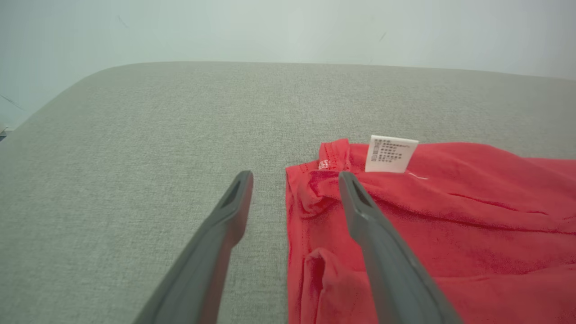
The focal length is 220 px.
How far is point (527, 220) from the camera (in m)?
0.142
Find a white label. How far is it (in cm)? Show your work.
Position in the image: (390, 154)
Opposite edges: (367, 153), (410, 158)
Size in the image = sqrt((410 - 367)^2 + (158 - 153)^2) = 43 px
True size ≈ 2.9 cm
Distance = focal length * true size / size in the image = 220 * 2.9 / 43 = 14.8 cm
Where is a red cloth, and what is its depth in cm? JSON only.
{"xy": [450, 233], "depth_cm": 14.6}
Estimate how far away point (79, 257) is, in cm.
13.9
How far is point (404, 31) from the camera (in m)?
0.485
